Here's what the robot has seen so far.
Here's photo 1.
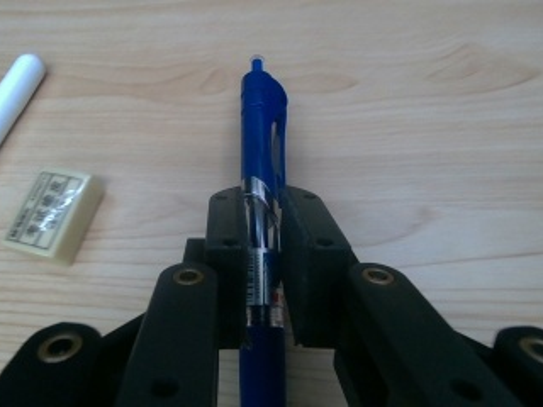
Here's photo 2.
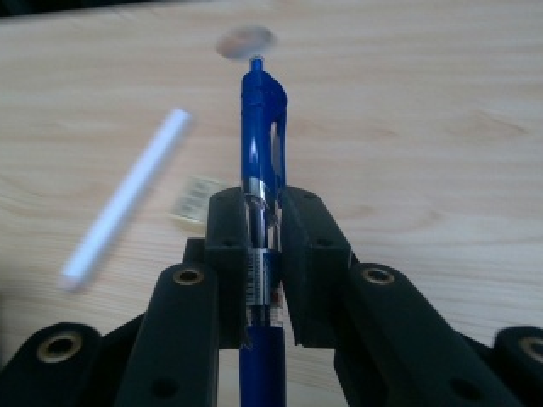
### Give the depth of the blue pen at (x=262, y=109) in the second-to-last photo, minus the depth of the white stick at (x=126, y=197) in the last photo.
-0.126 m

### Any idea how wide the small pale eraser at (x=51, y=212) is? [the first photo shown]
0.023 m

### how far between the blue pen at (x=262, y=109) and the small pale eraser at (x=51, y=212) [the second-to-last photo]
0.078 m

